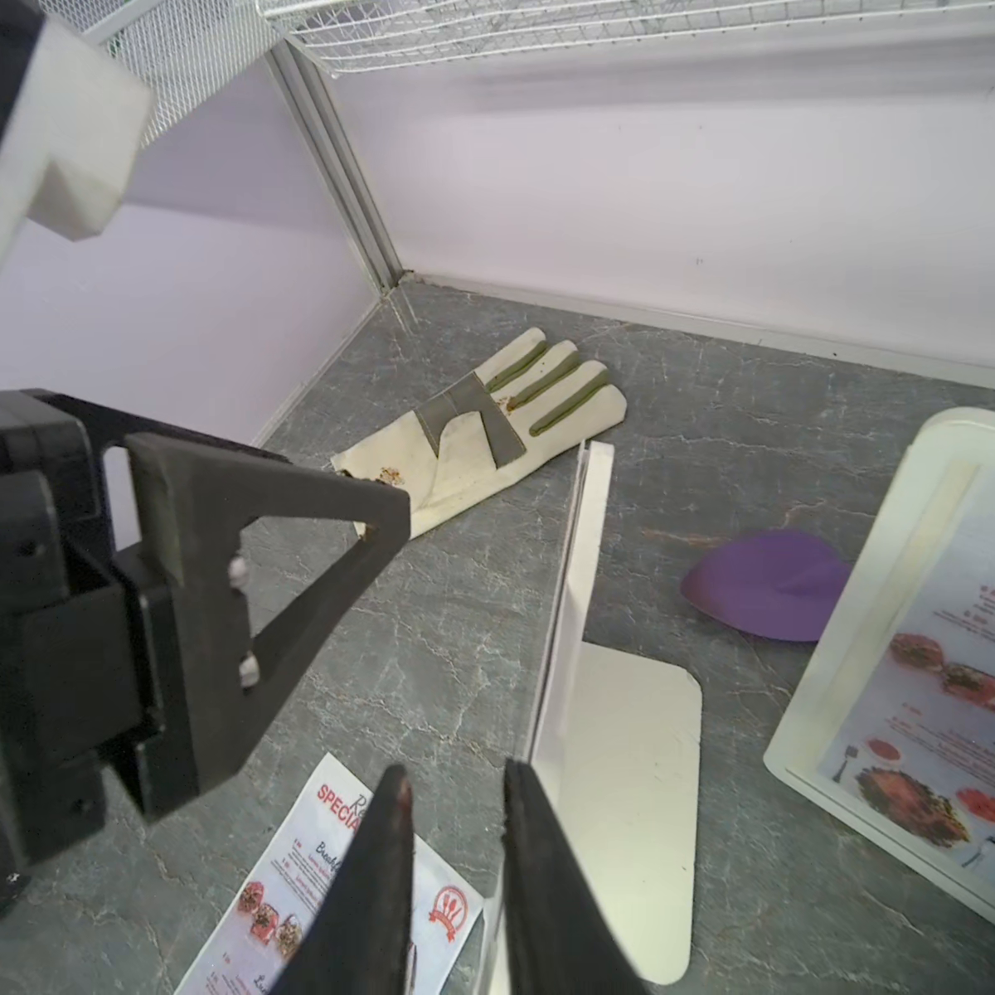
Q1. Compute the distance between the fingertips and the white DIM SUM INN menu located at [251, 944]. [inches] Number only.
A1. 13.6

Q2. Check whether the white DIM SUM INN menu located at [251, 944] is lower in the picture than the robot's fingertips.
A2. yes

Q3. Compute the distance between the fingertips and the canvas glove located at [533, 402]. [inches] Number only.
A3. 16.9

